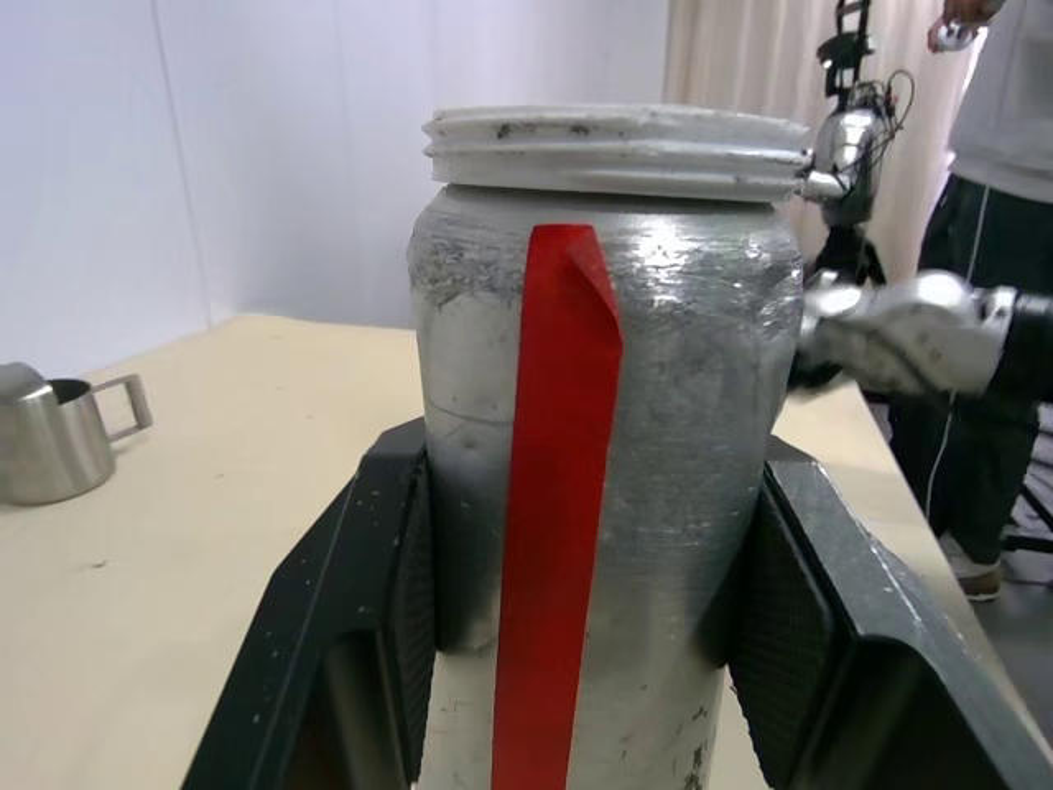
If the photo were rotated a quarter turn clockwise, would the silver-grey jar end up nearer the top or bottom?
bottom
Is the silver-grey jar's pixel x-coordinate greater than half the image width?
yes
